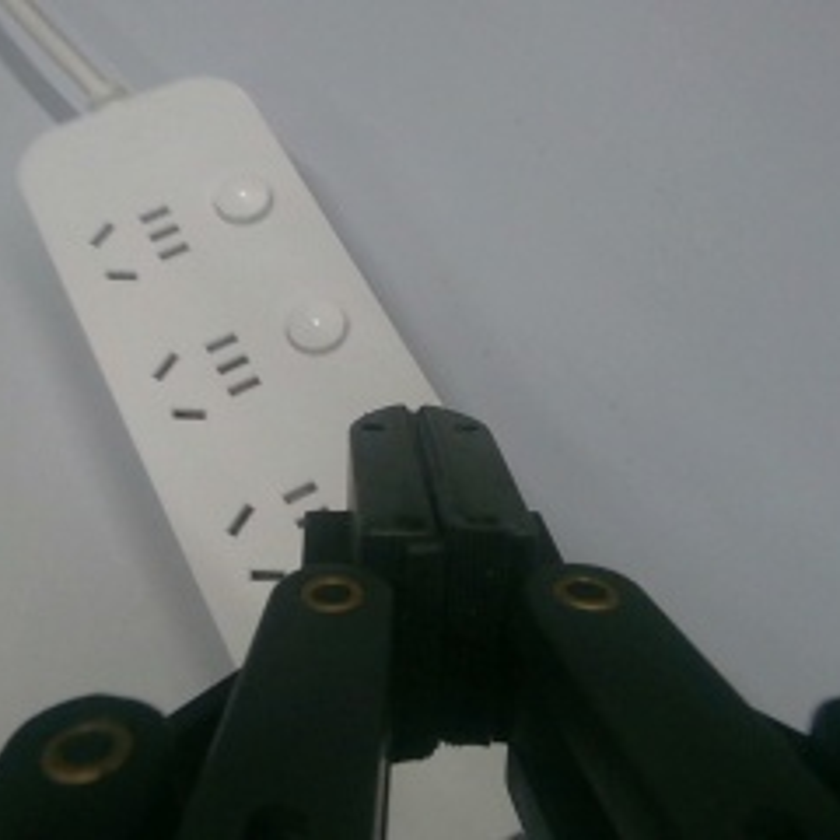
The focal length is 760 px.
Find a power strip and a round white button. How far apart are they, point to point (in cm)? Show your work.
Power strip: at (246, 344), depth ≈ 18.1 cm
Round white button: at (313, 323), depth ≈ 18.2 cm
Gap across the image ≈ 1.7 cm
Depth gap = 18.2 - 18.1 = 0.1 cm
Total distance = sqrt(gap across the image^2 + depth gap^2) = sqrt(1.7^2 + 0.1^2) = 1.7 cm
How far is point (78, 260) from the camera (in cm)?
18.9
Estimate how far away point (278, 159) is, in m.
0.201
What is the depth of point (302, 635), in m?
0.066
